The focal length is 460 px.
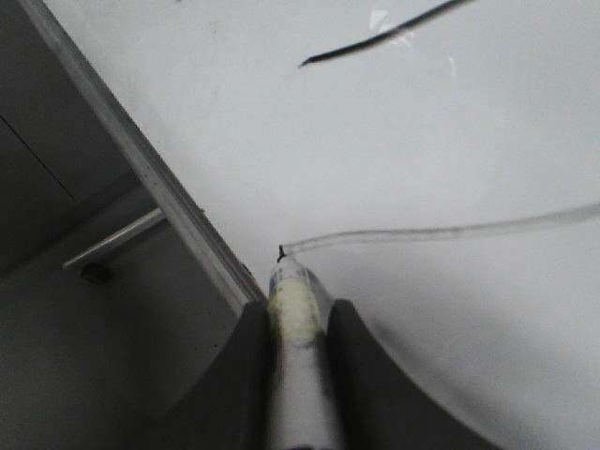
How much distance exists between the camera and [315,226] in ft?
0.549

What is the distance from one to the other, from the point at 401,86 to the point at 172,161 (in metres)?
0.119

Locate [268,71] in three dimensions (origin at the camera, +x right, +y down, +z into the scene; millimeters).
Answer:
(-13, -54, 174)

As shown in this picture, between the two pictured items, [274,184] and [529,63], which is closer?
[529,63]

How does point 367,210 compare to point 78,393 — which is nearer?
point 367,210

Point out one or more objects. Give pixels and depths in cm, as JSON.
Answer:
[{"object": "faint diagonal", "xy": [441, 230], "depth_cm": 13.8}, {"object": "marker", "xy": [292, 310], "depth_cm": 10.0}]

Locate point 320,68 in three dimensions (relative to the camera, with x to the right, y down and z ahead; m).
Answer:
(0.006, -0.051, 0.160)

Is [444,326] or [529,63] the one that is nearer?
[529,63]

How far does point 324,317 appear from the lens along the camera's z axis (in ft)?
0.547

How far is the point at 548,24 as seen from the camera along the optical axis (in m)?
0.117

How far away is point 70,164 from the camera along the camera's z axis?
975 mm

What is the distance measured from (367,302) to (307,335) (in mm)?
67

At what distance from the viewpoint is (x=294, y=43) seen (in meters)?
0.166

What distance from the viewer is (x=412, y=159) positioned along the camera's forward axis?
0.141 m

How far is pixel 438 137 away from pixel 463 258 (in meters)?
0.036

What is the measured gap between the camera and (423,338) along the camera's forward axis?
146 millimetres

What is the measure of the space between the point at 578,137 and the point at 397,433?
0.088 metres

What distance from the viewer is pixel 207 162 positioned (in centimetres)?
20.0
